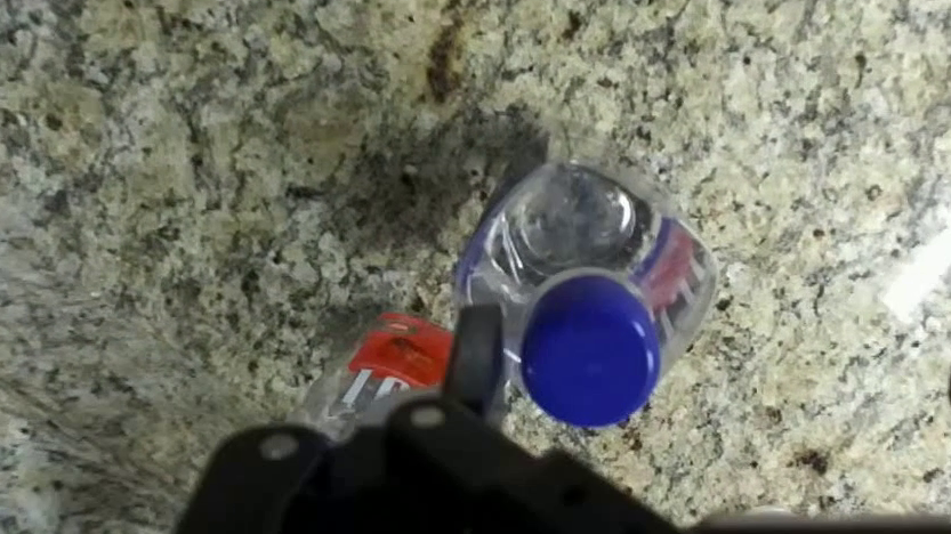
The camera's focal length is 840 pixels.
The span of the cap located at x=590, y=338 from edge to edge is 2.9 cm.
